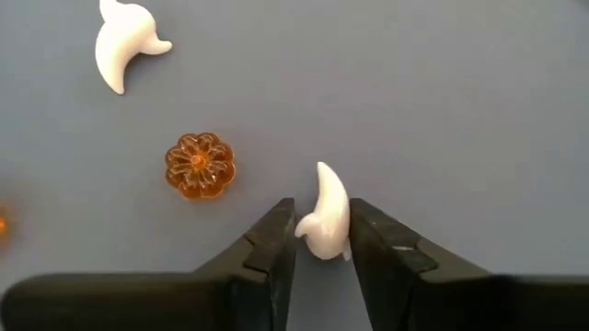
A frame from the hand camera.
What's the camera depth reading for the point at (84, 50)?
Roughly 10.8 cm
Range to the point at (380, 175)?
Roughly 11.4 cm
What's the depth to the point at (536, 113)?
Roughly 12.8 cm
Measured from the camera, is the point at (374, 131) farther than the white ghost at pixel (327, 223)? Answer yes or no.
Yes
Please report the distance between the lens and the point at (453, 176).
Roughly 11.7 cm
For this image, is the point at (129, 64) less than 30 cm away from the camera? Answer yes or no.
Yes
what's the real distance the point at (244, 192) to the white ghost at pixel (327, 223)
Roughly 3.2 cm
